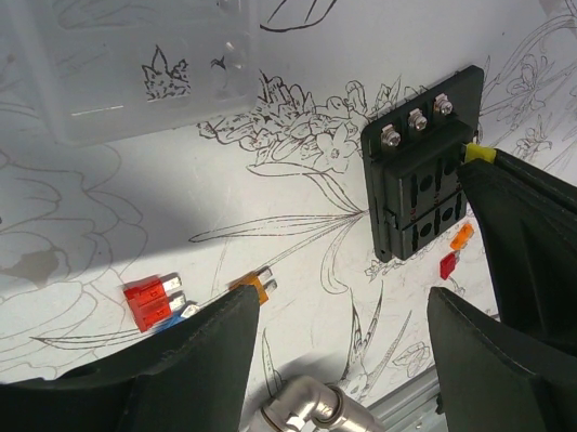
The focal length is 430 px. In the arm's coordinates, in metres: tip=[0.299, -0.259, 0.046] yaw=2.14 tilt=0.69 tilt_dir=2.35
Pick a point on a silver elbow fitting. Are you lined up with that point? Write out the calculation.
Silver elbow fitting: pixel (306, 398)
Where the gripper would land if lowered straight down: (270, 235)
Gap right in the image ≈ -0.003 m
Gap up in the image ≈ -0.110 m
Image right, in the arm's axes = (cos(yaw), sin(yaw)) = (cos(2.14), sin(2.14)) = (-0.539, 0.842)
Image up, in the arm's axes = (-sin(yaw), cos(yaw)) = (-0.842, -0.539)
Move = gap right × image right + gap up × image up = -0.003 × (-0.539, 0.842) + (-0.110) × (-0.842, -0.539) = (0.094, 0.057) m
Goal = tip + move = (0.299, -0.259) + (0.094, 0.057) = (0.393, -0.202) m
Distance to move = √(0.094² + 0.057²) = 0.110 m
Lined up (within 0.02 m)? 0.110 ≥ 0.02, so no
